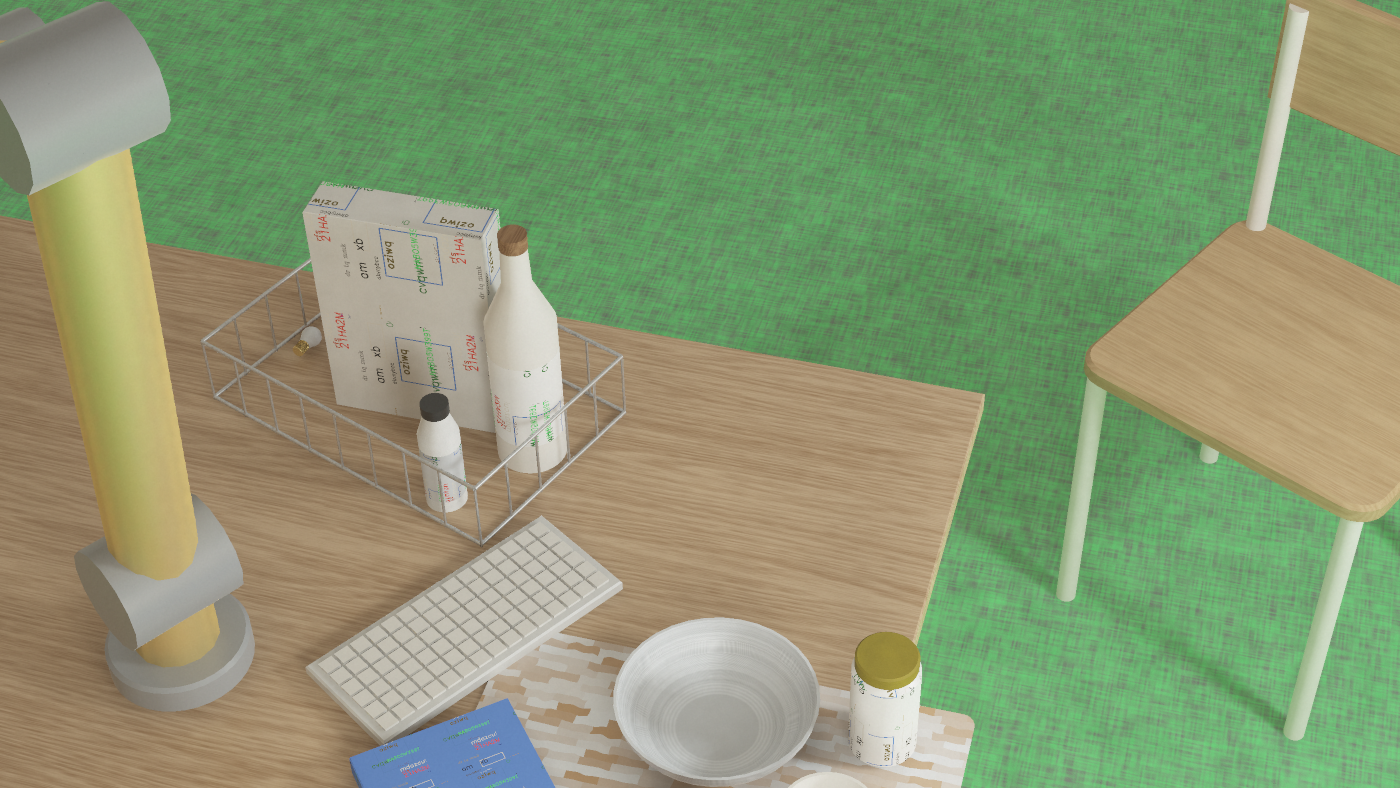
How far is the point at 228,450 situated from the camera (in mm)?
2372

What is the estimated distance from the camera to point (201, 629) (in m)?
2.09

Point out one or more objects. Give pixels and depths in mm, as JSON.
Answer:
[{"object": "bulb", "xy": [307, 340], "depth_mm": 2476}, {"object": "bowl", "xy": [716, 701], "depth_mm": 2097}]

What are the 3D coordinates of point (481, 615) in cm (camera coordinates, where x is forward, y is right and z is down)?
(216.8, -21.9, 22.2)

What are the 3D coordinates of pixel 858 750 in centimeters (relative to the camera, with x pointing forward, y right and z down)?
(203.4, 14.9, 33.6)

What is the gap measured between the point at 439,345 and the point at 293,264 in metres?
1.50

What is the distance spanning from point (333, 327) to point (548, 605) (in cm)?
40.9

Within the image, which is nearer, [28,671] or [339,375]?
[28,671]

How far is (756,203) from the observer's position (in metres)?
3.84

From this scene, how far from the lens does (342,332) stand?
92.17 inches

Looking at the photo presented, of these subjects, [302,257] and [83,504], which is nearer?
[83,504]

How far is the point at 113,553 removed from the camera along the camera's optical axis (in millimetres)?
2003

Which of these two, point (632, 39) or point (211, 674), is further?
point (632, 39)

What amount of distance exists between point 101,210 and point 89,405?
0.23m

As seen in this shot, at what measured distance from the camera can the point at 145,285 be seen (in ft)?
5.79

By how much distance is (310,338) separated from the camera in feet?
8.13

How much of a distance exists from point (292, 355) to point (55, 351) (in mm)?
276

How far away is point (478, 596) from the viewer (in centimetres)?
219.1
